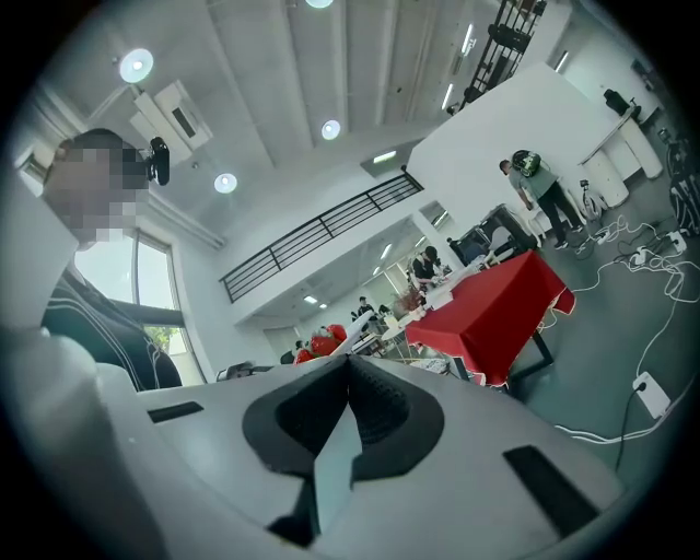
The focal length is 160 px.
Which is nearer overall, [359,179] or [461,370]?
[461,370]

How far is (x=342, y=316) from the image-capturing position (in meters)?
6.13

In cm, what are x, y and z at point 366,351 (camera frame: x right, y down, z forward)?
(36.7, 171.0, 352.2)

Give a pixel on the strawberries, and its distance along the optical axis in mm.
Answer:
[316,346], 198 mm

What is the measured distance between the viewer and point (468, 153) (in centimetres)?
241.5

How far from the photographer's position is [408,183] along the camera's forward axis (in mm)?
4406

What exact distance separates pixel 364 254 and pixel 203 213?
4.89 metres

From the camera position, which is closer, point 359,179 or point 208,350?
point 208,350

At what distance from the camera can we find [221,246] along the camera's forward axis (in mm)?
3918

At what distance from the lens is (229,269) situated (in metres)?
3.76

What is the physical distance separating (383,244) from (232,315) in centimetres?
470.3

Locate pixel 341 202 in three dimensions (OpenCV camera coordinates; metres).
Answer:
(-0.234, -1.936, 4.171)

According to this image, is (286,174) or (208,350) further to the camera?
(286,174)

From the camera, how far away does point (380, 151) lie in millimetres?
4645

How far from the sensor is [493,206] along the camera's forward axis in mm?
2589

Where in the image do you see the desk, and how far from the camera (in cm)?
(493, 311), 53.6 cm

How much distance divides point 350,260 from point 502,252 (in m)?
3.67

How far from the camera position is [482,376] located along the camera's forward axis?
17.63 inches

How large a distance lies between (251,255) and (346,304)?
12.231 feet
